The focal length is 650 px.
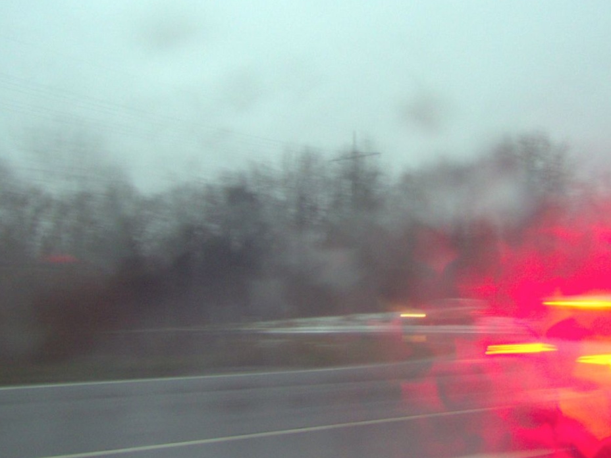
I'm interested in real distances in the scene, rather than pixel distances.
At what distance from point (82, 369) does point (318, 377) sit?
12.9 feet

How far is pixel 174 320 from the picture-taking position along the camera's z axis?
53.7 ft

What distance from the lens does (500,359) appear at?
20.7 ft

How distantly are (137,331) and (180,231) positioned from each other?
1334 inches

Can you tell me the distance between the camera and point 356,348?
14229mm

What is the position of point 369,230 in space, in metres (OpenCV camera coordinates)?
(4.74, 0.19, 49.98)

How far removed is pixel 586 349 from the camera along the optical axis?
577 cm

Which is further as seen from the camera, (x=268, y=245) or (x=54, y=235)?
(x=268, y=245)

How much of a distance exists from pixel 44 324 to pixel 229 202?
108 ft

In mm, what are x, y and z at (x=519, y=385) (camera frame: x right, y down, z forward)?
(1985, 1415, 6128)

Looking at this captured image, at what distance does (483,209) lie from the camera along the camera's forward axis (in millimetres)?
61870

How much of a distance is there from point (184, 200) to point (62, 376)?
40.2 m

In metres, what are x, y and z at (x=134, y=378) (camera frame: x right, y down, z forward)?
(-2.55, 2.13, 9.37)

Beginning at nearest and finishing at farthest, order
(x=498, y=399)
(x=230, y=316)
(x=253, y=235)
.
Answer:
1. (x=498, y=399)
2. (x=230, y=316)
3. (x=253, y=235)

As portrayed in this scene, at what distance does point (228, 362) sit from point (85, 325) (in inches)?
244

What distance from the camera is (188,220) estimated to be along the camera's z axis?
4893cm

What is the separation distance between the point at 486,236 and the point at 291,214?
19.0 metres

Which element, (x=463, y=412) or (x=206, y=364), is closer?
(x=463, y=412)

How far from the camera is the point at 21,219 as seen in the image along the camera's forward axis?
24.3m

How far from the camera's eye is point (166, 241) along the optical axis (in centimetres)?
4786

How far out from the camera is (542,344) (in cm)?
609

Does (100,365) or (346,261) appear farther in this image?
(346,261)

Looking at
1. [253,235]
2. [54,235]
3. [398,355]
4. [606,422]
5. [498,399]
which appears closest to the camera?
[606,422]
